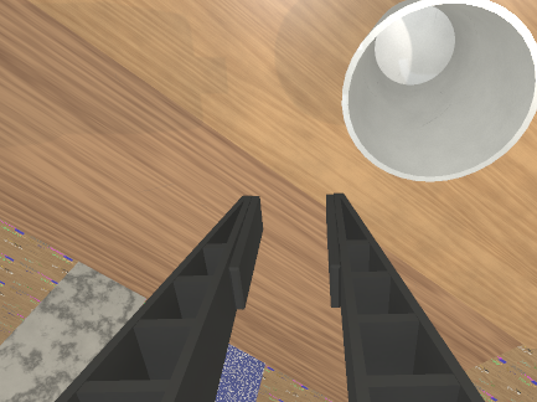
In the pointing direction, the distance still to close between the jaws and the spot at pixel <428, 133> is 12.1 centimeters.
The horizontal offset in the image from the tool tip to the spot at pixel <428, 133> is 7.4 centimeters to the right.
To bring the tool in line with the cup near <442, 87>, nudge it right.
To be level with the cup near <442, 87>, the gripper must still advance 16.5 centimeters.
